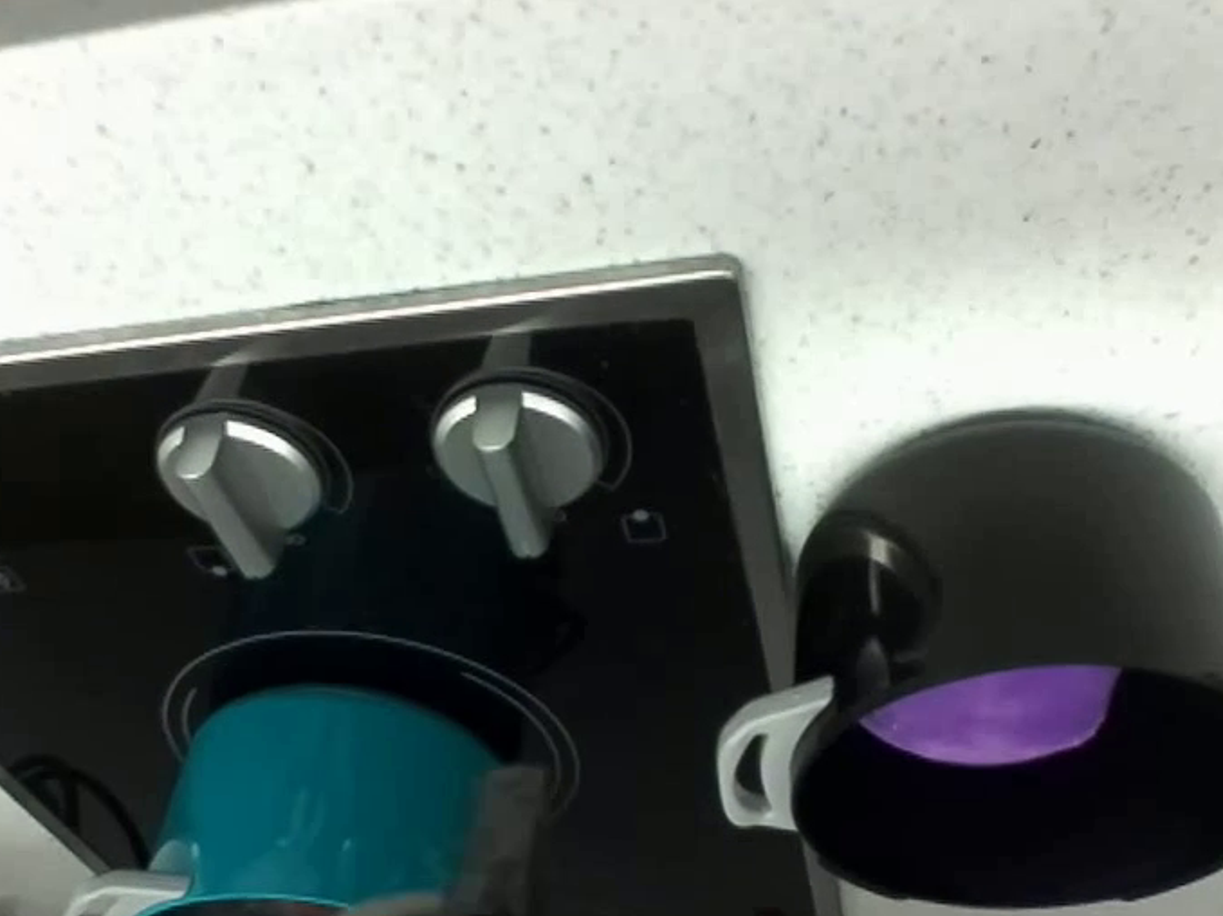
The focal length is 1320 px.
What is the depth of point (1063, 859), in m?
0.346
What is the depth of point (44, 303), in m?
0.319
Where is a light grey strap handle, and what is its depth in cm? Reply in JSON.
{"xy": [769, 723], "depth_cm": 30.5}
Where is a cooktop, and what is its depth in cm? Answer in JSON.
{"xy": [424, 493], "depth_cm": 35.4}
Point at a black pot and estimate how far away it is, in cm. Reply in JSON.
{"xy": [1018, 583], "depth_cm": 27.7}
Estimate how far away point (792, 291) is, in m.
0.299
